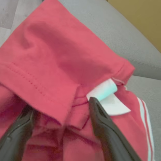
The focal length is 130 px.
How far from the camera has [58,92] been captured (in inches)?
3.96

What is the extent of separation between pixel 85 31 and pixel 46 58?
0.061 m

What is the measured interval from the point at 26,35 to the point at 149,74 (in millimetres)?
631

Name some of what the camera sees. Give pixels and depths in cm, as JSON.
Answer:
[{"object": "clothing", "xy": [52, 65], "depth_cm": 12.0}]

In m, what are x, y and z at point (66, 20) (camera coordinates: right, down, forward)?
(-0.016, -0.067, 0.142)

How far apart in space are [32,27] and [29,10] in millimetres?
1481

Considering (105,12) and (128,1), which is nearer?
(105,12)

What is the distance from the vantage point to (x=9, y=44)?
116mm

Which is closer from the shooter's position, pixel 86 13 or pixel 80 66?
pixel 80 66

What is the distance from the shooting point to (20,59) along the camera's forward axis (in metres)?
0.103

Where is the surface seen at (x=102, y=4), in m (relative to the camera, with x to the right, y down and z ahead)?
(0.168, -0.575, 1.000)

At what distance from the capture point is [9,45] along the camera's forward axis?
11.6cm

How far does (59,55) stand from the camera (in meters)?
0.126

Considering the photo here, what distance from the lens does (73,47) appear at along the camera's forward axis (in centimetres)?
12.6

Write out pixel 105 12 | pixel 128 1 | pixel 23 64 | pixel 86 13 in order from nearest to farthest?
1. pixel 23 64
2. pixel 86 13
3. pixel 105 12
4. pixel 128 1

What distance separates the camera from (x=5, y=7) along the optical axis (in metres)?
1.165

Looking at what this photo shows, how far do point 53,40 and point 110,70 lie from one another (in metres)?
0.061

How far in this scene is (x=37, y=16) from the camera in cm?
12.4
